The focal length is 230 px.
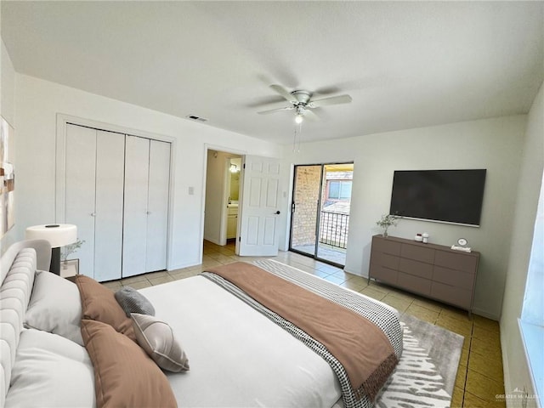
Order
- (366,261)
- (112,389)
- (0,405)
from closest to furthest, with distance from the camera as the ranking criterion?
(0,405)
(112,389)
(366,261)

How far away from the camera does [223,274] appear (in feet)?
7.16

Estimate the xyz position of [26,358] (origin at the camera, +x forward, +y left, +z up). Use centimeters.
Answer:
(81, 84, -53)

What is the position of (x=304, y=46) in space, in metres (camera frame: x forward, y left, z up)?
(1.71, -0.24, 1.15)

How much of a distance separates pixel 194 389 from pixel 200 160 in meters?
3.42

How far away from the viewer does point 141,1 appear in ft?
4.57

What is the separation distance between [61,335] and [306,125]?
353 centimetres

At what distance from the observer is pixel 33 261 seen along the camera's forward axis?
1.47 meters

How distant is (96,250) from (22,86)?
198cm

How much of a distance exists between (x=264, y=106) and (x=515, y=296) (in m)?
3.09

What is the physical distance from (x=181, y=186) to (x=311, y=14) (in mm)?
3032

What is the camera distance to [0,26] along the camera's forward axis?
65.7 inches

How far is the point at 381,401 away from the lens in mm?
1584

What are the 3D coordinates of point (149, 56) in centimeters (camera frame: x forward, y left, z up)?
(195, 102, 123)

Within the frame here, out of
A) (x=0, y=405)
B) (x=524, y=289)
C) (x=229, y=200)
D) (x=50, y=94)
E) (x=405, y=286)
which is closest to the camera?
(x=0, y=405)

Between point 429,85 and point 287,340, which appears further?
point 429,85

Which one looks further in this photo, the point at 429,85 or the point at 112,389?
the point at 429,85

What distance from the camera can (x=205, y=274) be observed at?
7.41 ft

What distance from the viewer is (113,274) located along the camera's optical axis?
3.27m

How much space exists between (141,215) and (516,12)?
4121 millimetres

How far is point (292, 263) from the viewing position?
459 cm

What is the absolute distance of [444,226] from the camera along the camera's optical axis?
10.7 ft

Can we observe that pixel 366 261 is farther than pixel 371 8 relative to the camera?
Yes
